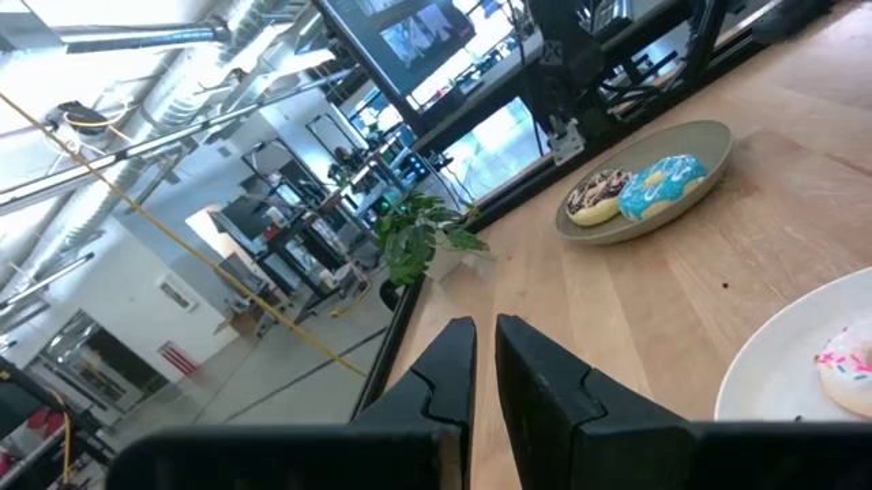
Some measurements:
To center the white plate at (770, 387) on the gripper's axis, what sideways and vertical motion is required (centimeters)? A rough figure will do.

To center the white plate at (770, 387) on the tool axis, the gripper moves 16 centimeters right and 9 centimeters down.

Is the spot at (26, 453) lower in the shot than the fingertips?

Yes.

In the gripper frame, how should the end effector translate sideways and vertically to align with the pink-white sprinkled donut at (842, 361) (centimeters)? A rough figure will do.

The gripper should go 18 centimeters right and 6 centimeters down.

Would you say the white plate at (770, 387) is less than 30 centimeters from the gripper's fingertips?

Yes

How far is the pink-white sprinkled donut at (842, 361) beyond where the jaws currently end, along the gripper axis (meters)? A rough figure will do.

Around 0.08 meters forward.

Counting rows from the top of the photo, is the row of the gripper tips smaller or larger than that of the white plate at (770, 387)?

The row number is smaller for the gripper tips.

